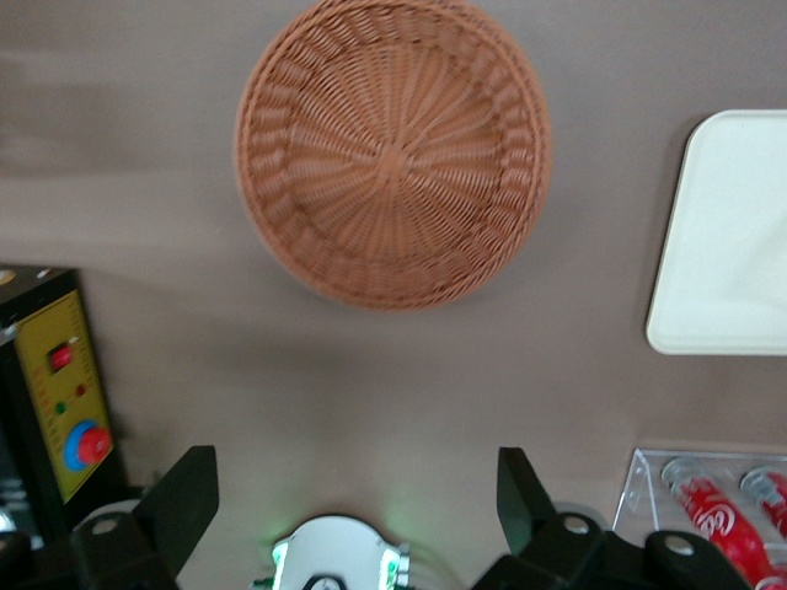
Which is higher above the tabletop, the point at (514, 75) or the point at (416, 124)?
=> the point at (514, 75)
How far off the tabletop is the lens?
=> approximately 0.508 meters
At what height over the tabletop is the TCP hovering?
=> approximately 0.379 meters
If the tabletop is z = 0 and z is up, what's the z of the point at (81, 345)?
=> approximately 0.027 meters
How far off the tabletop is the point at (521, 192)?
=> approximately 0.046 meters
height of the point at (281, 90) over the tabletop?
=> approximately 0.033 meters
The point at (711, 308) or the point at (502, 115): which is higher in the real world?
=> the point at (502, 115)
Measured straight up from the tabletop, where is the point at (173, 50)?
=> approximately 0.000 meters
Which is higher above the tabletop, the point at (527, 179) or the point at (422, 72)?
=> the point at (527, 179)
